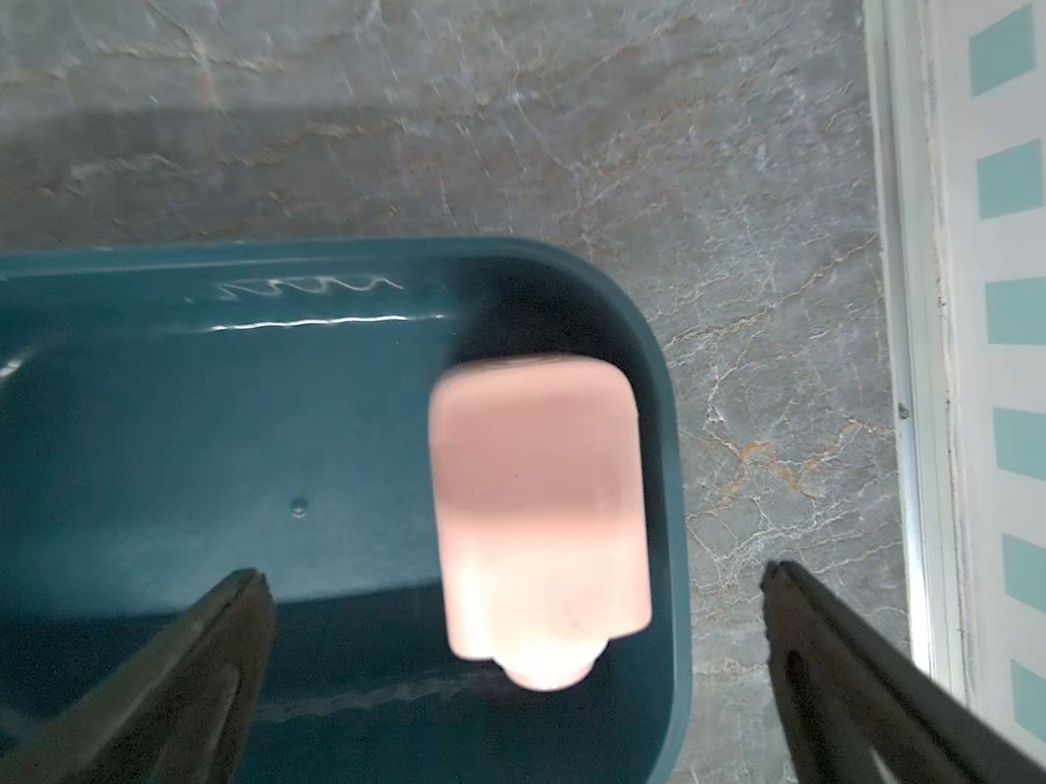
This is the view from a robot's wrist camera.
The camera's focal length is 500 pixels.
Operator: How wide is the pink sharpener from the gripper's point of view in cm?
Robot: Looks like 5.2 centimetres.
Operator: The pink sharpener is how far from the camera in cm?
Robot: It's roughly 12.2 centimetres from the lens.
